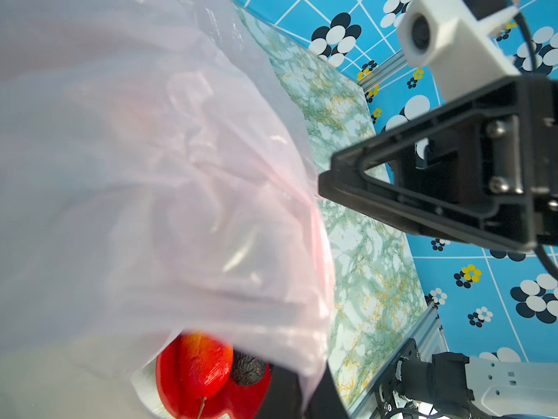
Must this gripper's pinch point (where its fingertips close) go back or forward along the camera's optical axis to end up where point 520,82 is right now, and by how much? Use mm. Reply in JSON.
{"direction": "back", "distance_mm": 18}

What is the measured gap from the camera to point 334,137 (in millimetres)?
584

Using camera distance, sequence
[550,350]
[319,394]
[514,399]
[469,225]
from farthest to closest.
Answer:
[550,350], [514,399], [469,225], [319,394]

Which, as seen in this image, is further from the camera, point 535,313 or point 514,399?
point 535,313

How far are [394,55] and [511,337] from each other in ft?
2.76

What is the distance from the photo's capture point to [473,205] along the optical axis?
0.316ft

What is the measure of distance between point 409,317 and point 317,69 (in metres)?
0.66

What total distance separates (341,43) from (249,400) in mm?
778

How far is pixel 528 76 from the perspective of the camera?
0.259 ft

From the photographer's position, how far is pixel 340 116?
63.4 centimetres

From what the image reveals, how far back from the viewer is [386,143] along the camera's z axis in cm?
10.2

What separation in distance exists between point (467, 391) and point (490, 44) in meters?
0.49

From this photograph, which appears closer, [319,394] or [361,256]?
[319,394]

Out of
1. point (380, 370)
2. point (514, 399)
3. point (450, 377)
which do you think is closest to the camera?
point (514, 399)

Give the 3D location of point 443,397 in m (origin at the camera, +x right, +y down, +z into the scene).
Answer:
(0.286, 0.305, 0.401)

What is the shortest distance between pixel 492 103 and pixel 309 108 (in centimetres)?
49.0

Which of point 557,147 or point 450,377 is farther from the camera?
point 450,377

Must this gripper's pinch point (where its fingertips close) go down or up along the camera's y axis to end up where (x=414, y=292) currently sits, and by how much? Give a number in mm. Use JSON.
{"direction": "down", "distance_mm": 176}

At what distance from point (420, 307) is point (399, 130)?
2.401 feet

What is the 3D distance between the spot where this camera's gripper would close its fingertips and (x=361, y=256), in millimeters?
467

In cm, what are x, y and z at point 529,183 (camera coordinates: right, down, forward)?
(9.4, -0.9, 8.0)

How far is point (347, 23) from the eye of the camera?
591 mm

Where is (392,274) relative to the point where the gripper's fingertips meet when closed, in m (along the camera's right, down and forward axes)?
(0.293, 0.112, 0.504)

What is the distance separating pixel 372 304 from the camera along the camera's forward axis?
50.7 cm

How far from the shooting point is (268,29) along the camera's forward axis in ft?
1.66

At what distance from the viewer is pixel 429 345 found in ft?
2.03

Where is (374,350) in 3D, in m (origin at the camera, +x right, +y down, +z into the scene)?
(0.194, 0.263, 0.471)
